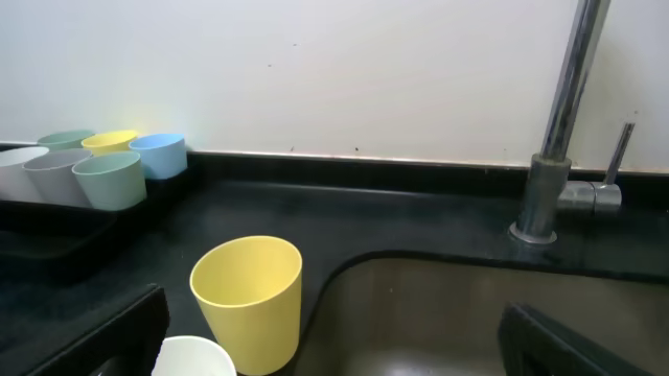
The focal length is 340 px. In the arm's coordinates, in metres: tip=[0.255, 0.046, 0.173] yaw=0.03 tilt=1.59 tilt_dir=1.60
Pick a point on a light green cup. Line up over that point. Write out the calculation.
Light green cup: pixel (108, 173)
Spot straight below the gripper: below the picture
Offset right in the picture: about -0.276 m
Offset up in the picture: about 0.289 m
Picture right, in the arm's axes = (cos(yaw), sin(yaw)) = (cos(0.03), sin(0.03)) = (1.000, 0.030)
Picture up, in the arm's axes = (-sin(yaw), cos(yaw)) = (-0.030, 1.000)
Move = offset right * picture right + offset up * picture up = -0.276 * (1.000, 0.030) + 0.289 * (-0.030, 1.000) = (-0.285, 0.281) m
Goal = tip + move = (0.255, 0.046) + (-0.285, 0.281) = (-0.030, 0.327) m
Distance to move = sqrt((-0.285)^2 + 0.281^2) = 0.400 m
Lined up before the move (within 0.02 m)? 0.400 >= 0.02, so no
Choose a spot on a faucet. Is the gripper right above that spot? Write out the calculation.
Faucet: pixel (554, 193)
Spot straight below the gripper: below the picture
Offset right in the picture: about 0.217 m
Offset up in the picture: about 0.247 m
Picture right, in the arm's axes = (cos(yaw), sin(yaw)) = (cos(0.03), sin(0.03)) = (1.000, 0.030)
Picture up, in the arm's axes = (-sin(yaw), cos(yaw)) = (-0.030, 1.000)
Move = offset right * picture right + offset up * picture up = 0.217 * (1.000, 0.030) + 0.247 * (-0.030, 1.000) = (0.210, 0.254) m
Goal = tip + move = (0.255, 0.046) + (0.210, 0.254) = (0.465, 0.300) m
Distance to move = sqrt(0.210^2 + 0.254^2) = 0.330 m
Lined up (within 0.02 m)? 0.330 >= 0.02, so no
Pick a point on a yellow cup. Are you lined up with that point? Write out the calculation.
Yellow cup: pixel (247, 273)
Spot straight below the gripper: below the picture
Offset right in the picture: about -0.081 m
Offset up in the picture: about 0.144 m
Picture right, in the arm's axes = (cos(yaw), sin(yaw)) = (cos(0.03), sin(0.03)) = (1.000, 0.030)
Picture up, in the arm's axes = (-sin(yaw), cos(yaw)) = (-0.030, 1.000)
Move = offset right * picture right + offset up * picture up = -0.081 * (1.000, 0.030) + 0.144 * (-0.030, 1.000) = (-0.085, 0.142) m
Goal = tip + move = (0.255, 0.046) + (-0.085, 0.142) = (0.170, 0.188) m
Distance to move = sqrt((-0.085)^2 + 0.142^2) = 0.165 m
Lined up (within 0.02 m)? 0.165 >= 0.02, so no
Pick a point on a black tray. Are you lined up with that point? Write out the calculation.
Black tray: pixel (85, 243)
Spot straight below the gripper: below the picture
Offset right in the picture: about -0.270 m
Offset up in the picture: about 0.212 m
Picture right, in the arm's axes = (cos(yaw), sin(yaw)) = (cos(0.03), sin(0.03)) = (1.000, 0.030)
Picture up, in the arm's axes = (-sin(yaw), cos(yaw)) = (-0.030, 1.000)
Move = offset right * picture right + offset up * picture up = -0.270 * (1.000, 0.030) + 0.212 * (-0.030, 1.000) = (-0.276, 0.204) m
Goal = tip + move = (0.255, 0.046) + (-0.276, 0.204) = (-0.021, 0.250) m
Distance to move = sqrt((-0.276)^2 + 0.204^2) = 0.343 m
Lined up (within 0.02 m)? 0.343 >= 0.02, so no
